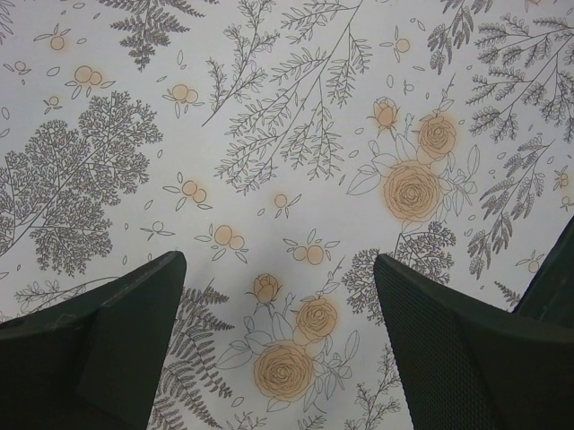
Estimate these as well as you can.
What's the straight distance from pixel (88, 340) over to pixel (565, 281) (inches)?
Answer:
11.7
Between pixel (88, 340) and pixel (93, 167), which is at greater depth?
Answer:
pixel (93, 167)
Check which of pixel (177, 273) and pixel (565, 281) is farther from the camera.
Answer:
pixel (565, 281)
Could you estimate how far pixel (128, 233) is from the camera (inches)?
Answer:
8.7
